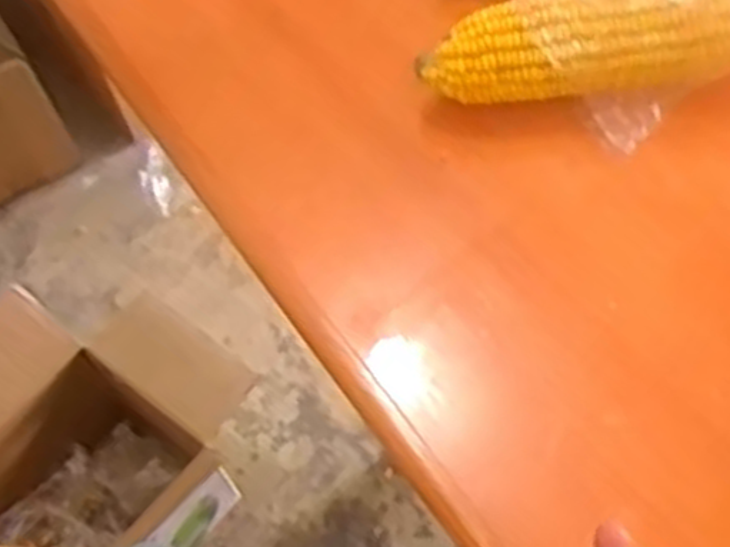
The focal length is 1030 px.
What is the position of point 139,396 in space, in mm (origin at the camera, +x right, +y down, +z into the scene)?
(-241, 133, 1130)

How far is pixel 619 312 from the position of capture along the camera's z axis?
0.481 m

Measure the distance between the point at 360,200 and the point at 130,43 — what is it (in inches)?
6.39

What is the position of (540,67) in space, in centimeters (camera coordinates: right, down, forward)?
(8.7, -10.0, 49.7)

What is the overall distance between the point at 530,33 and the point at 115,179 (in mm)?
969

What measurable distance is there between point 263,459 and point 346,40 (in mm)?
718

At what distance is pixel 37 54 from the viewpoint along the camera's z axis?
1.256 metres

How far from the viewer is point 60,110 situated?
4.255 ft

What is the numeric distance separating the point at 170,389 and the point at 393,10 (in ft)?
2.065

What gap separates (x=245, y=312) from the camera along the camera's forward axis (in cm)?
127.3

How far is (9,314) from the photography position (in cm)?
104.7

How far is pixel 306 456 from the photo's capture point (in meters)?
1.193

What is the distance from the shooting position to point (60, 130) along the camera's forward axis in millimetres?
1314

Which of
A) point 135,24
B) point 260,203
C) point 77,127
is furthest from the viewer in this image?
point 77,127

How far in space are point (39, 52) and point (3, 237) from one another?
24.5 cm

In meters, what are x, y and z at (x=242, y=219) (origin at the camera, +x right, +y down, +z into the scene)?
(-0.058, -0.026, 0.502)

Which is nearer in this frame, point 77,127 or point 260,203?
point 260,203

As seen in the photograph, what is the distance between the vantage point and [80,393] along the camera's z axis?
1106mm

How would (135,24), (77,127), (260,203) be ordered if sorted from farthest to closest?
(77,127), (135,24), (260,203)

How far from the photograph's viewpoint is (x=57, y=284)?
4.329 ft

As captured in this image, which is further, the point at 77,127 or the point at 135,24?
the point at 77,127

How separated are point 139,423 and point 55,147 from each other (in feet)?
1.294
